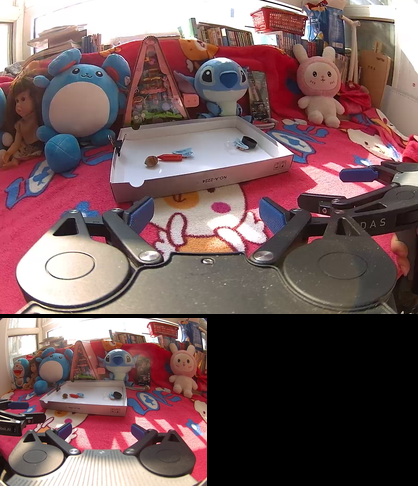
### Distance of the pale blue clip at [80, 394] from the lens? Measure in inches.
14.6 inches.

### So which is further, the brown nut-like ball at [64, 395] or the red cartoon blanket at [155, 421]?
The brown nut-like ball.

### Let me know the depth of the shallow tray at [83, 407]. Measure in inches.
10.8 inches.

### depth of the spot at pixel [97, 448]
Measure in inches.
7.1 inches.

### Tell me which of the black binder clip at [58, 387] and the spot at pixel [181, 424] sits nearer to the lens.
The spot at pixel [181, 424].

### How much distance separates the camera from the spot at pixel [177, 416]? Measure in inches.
9.4 inches.

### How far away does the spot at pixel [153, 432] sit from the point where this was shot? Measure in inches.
3.1 inches.

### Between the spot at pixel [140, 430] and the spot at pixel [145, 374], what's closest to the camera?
The spot at pixel [140, 430].

